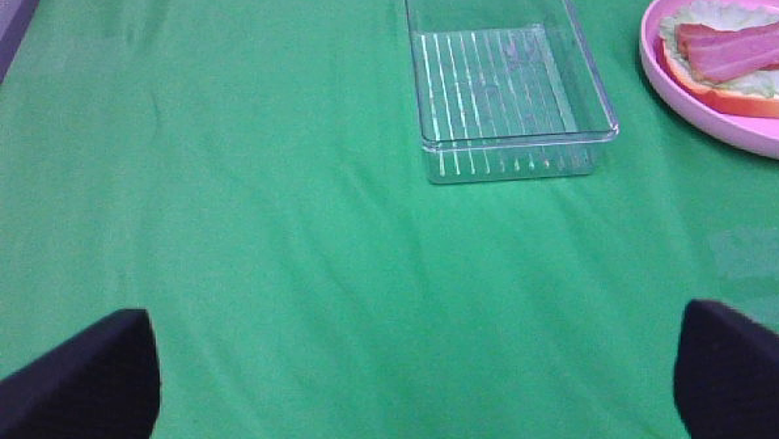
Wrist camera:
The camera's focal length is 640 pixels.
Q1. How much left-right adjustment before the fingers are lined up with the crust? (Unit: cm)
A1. Right 23.9 cm

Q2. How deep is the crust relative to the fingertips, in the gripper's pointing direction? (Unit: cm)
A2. 37.0 cm

